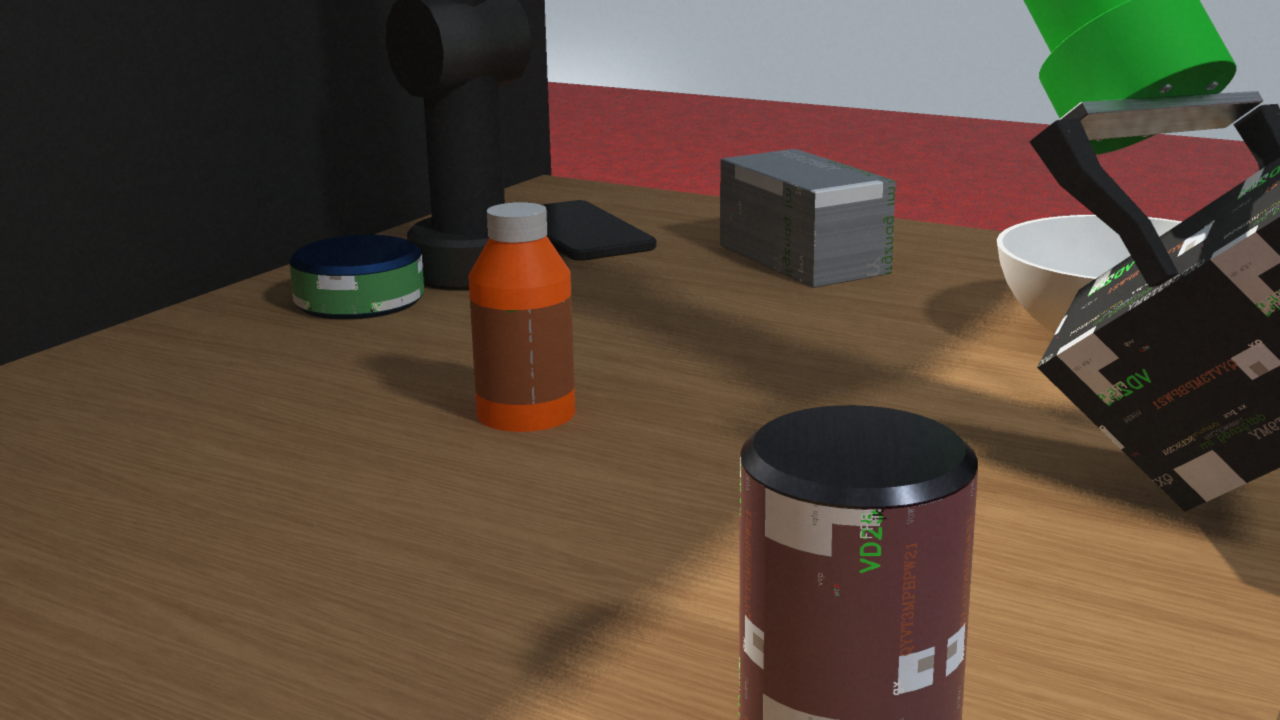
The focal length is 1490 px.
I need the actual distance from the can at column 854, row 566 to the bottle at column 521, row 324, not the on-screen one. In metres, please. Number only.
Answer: 0.339
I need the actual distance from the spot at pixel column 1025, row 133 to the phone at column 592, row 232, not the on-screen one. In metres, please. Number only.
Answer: 4.459
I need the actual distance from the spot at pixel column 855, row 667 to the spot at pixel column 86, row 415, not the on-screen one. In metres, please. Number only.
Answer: 0.506
